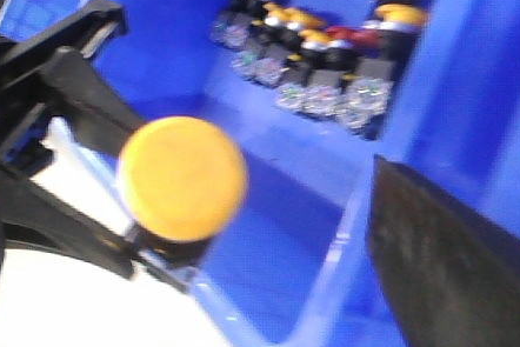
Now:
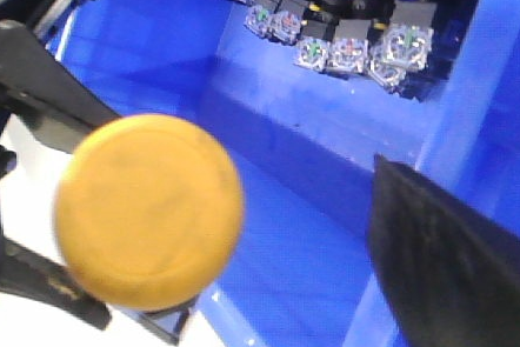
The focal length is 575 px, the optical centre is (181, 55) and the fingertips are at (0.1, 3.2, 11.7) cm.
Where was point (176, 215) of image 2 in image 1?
[202, 181]
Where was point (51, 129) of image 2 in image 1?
[89, 132]
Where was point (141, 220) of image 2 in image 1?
[180, 182]
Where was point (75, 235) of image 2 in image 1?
[137, 188]
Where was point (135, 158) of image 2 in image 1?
[176, 143]
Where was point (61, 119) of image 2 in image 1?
[102, 123]
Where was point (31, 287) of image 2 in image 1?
[83, 239]
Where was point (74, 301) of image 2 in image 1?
[115, 251]
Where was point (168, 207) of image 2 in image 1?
[197, 176]
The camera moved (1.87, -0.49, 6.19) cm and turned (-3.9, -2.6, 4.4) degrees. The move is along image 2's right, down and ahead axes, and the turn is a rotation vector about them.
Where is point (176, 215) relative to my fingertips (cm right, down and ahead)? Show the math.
Match in image 1: (202, 181)
Lens distortion: small
With the camera's turn undone = (202, 181) rotated by (3.9, 2.6, -4.4) degrees = (236, 138)
Disparity in y = 138 - 215 = -77 px
Pixels from centre = 138 - 55 = 83 px
Depth = (focal length * move down - pixels from centre * move ahead) / disparity = (575 * (-0.49) - 83 * 6.19) / (-77) = (-281.75 - 513.77) / (-77) = -795.52 / (-77) = 10.3 cm
Right of the camera = (x - centre x) * depth / focal length = (176 - 181) * 10.3 / 575 = -0.1 cm
Down from the camera = (y - centre y) * depth / focal length = (215 - 55) * 10.3 / 575 = 2.9 cm
From the fingertips = (right, down, depth) - fingertips = (-0.1, 2.9, 10.3) - (0.1, 3.2, 11.7) = (-0.2, -0.3, -1.4) cm
If I closed now, would that point be between the fingertips? yes
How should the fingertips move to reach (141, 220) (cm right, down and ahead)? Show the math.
Match in image 1: (180, 182)
Lens distortion: small
With the camera's turn undone = (180, 182) rotated by (3.9, 2.6, -4.4) degrees = (214, 140)
Disparity in y = 140 - 220 = -80 px
Pixels from centre = 140 - 55 = 85 px
Depth = (focal length * move down - pixels from centre * move ahead) / disparity = (575 * (-0.49) - 85 * 6.19) / (-80) = (-281.75 - 526.15) / (-80) = -807.9 / (-80) = 10.1 cm
Right of the camera = (x - centre x) * depth / focal length = (141 - 181) * 10.1 / 575 = -0.7 cm
Down from the camera = (y - centre y) * depth / focal length = (220 - 55) * 10.1 / 575 = 2.9 cm
From the fingertips = (right, down, depth) - fingertips = (-0.7, 2.9, 10.1) - (0.1, 3.2, 11.7) = (-0.8, -0.3, -1.6) cm
If I closed now, would that point be between the fingertips? yes
